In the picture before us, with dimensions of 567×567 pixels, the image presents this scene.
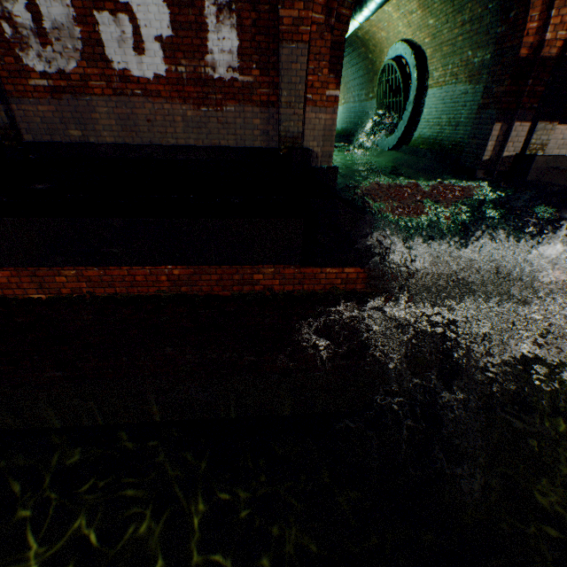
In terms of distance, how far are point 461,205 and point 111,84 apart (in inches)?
263

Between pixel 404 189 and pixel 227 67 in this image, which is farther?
pixel 404 189

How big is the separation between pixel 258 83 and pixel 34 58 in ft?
11.8

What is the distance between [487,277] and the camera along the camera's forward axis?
16.2 feet

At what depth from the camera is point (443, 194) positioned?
19.8 ft

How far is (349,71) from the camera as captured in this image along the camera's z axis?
15336mm

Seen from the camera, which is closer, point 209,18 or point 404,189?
point 209,18

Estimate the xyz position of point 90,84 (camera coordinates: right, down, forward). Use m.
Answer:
(-3.25, -3.36, 4.79)

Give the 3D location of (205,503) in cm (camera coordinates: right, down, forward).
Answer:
(-140, 399, 513)

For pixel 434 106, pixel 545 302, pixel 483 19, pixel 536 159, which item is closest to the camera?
pixel 545 302

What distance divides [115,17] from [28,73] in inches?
68.4

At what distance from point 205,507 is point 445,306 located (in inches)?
222

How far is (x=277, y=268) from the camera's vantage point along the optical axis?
14.1 feet

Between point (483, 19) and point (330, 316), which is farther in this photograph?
point (483, 19)

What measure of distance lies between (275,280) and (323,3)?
4388 millimetres

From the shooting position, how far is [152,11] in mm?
4402

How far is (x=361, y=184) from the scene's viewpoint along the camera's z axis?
7.28 m

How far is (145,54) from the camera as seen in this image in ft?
15.3

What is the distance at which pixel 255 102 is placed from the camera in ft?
16.7

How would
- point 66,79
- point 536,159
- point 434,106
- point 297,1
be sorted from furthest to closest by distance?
point 434,106 → point 536,159 → point 66,79 → point 297,1

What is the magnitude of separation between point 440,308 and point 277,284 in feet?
10.1

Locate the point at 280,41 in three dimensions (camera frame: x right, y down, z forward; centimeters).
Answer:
(-5, -388, 454)

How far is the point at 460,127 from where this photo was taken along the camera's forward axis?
7.57 metres
